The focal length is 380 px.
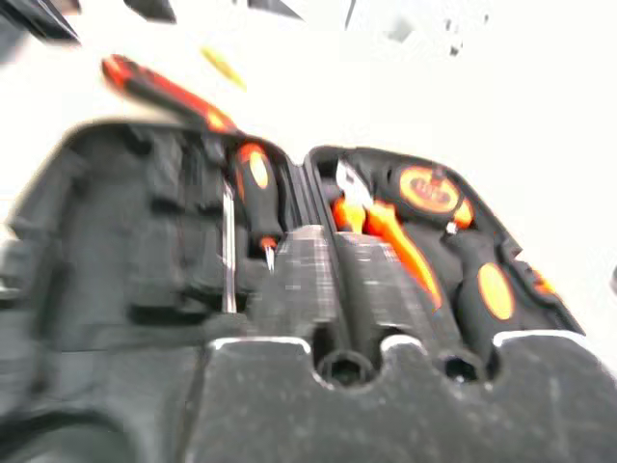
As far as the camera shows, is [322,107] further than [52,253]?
Yes

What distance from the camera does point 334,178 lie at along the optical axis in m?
0.275

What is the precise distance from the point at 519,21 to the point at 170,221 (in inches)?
36.00

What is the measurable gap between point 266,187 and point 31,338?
142 mm

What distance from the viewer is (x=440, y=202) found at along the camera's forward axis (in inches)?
10.90

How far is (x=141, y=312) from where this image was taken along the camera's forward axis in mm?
168

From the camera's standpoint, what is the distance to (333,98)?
0.431 metres

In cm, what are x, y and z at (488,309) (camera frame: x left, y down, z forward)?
(-10.1, 4.4, 20.9)

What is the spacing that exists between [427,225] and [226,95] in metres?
0.231

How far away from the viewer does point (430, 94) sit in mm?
536

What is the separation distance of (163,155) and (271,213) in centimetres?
8.0

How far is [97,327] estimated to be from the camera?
0.164 metres

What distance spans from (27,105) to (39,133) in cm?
3.7

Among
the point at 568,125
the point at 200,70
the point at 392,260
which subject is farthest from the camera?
the point at 568,125

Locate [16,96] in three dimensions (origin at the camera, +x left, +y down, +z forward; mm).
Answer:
(213, -97, 278)

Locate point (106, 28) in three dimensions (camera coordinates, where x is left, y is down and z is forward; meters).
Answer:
(0.214, -0.217, 0.408)

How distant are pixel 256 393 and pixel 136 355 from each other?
0.375 feet

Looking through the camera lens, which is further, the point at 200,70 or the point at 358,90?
the point at 358,90

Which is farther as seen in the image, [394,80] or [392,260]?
[394,80]

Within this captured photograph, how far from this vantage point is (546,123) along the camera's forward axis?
1.889ft

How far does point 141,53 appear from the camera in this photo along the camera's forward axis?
384 millimetres

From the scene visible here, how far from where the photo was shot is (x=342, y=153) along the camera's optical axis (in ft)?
0.965

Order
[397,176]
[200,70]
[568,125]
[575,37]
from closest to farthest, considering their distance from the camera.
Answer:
[397,176], [200,70], [568,125], [575,37]
